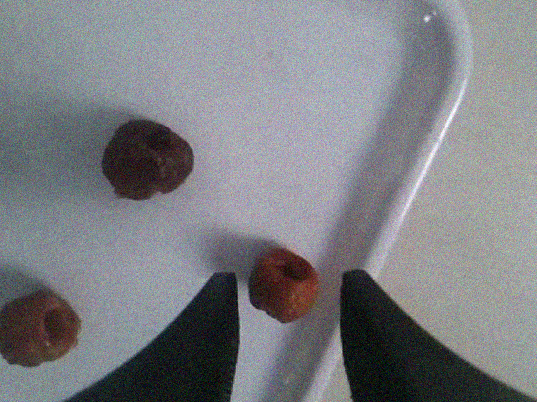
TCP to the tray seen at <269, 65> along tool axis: 56mm.
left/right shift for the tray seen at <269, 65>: Left 7mm.
